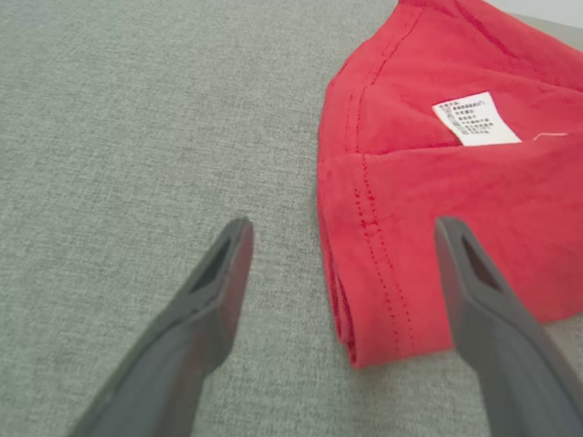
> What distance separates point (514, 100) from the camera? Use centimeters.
23.2 cm, roughly.
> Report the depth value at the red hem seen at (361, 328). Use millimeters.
145 mm from the camera.
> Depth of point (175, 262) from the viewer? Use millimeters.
Approximately 164 mm.
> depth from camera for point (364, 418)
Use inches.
5.4 in or so.
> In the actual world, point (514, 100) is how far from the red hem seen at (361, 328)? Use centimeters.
Around 16.5 cm, point to point.
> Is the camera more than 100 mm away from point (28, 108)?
yes
